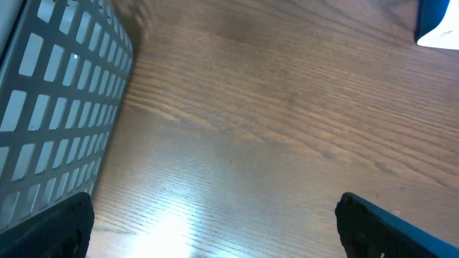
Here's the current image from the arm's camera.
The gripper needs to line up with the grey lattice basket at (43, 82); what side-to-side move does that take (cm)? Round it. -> Left 12 centimeters
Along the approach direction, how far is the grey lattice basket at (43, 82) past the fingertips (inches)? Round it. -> 4 inches
